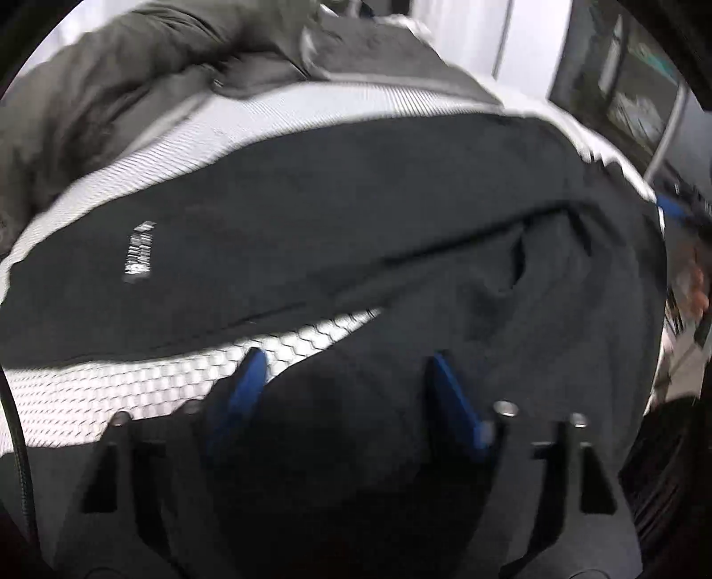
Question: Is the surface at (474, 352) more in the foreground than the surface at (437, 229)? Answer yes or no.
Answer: yes

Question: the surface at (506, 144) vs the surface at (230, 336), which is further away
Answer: the surface at (506, 144)

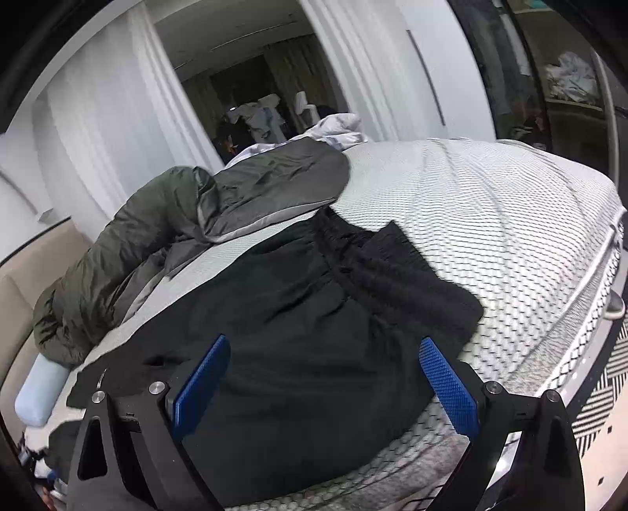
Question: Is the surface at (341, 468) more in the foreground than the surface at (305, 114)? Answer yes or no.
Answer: yes

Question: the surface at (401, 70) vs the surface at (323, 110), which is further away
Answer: the surface at (323, 110)

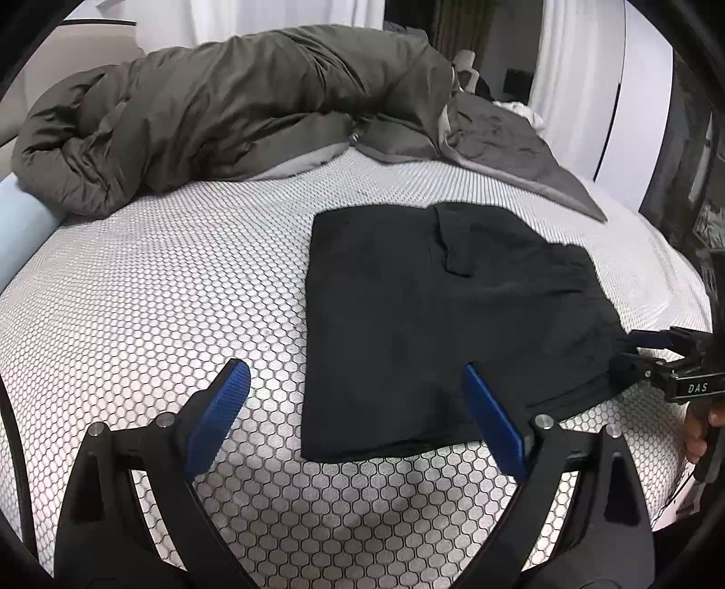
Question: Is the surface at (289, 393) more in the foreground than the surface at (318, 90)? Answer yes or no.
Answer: yes

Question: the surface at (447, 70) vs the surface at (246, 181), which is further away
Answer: the surface at (447, 70)

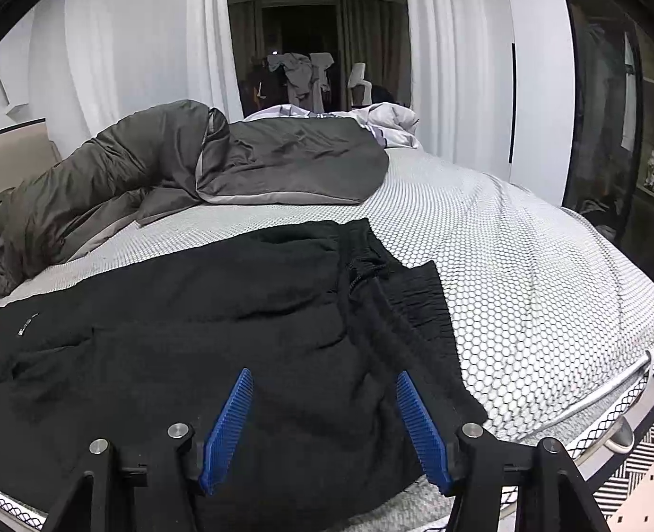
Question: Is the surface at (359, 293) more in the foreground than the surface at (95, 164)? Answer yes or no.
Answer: yes

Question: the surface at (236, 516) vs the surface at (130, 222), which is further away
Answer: the surface at (130, 222)

